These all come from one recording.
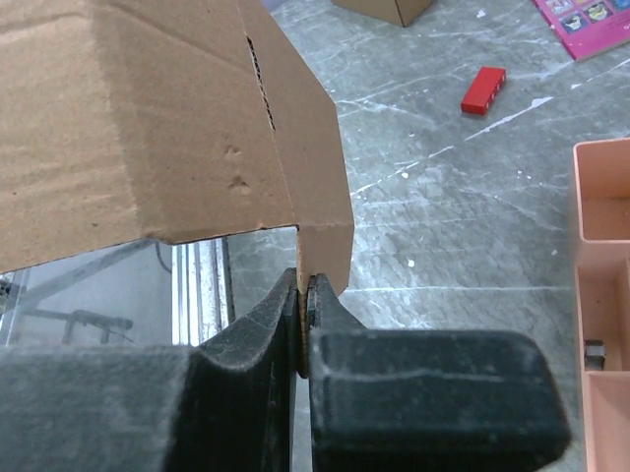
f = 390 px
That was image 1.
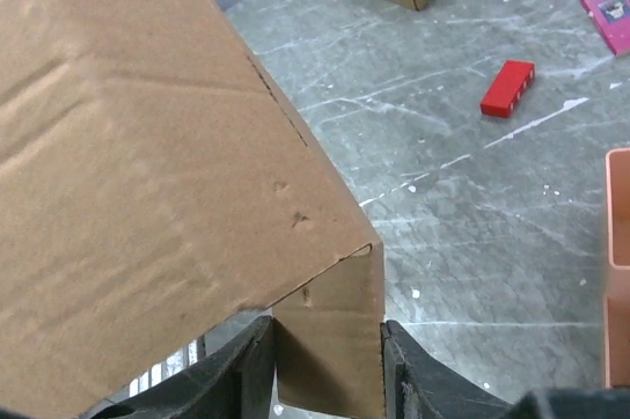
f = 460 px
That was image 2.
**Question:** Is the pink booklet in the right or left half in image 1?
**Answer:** Right

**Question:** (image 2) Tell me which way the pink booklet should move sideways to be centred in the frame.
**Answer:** Left

